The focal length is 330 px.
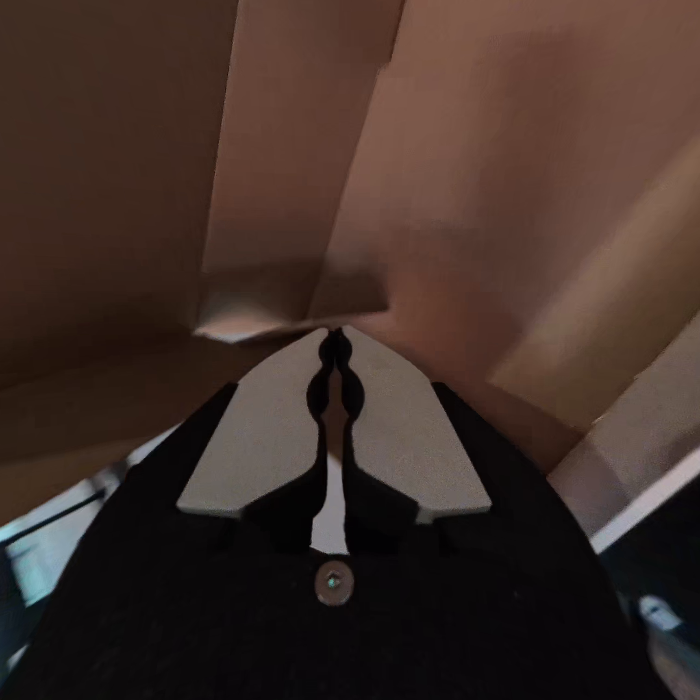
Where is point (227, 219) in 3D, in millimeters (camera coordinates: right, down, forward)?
(-81, -84, 213)

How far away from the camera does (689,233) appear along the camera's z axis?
0.162m

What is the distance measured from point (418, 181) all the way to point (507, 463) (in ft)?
0.696

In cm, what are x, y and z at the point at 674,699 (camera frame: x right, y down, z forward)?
(4.1, 4.5, 4.3)

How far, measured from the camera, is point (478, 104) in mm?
201

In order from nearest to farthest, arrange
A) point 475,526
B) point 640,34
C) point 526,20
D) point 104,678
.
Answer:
point 104,678
point 475,526
point 640,34
point 526,20

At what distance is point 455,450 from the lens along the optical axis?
75 mm

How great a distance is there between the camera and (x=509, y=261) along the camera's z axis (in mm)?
208

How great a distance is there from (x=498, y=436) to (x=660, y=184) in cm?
17.3

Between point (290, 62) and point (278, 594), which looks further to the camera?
point (290, 62)

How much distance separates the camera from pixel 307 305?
310 millimetres

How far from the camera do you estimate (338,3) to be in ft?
0.613

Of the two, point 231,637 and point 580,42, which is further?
point 580,42

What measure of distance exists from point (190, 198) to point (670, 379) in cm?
25.9

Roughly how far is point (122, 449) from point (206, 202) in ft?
0.475

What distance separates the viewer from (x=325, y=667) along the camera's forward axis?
4.0cm

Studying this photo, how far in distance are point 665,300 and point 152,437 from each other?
0.255m

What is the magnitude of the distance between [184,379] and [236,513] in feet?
0.470

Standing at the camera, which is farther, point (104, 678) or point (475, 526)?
point (475, 526)

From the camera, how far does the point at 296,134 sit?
0.706ft

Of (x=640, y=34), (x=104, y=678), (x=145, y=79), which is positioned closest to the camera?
(x=104, y=678)

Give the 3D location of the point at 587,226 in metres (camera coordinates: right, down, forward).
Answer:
(0.128, -0.066, 0.183)

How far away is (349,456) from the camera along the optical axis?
73 millimetres
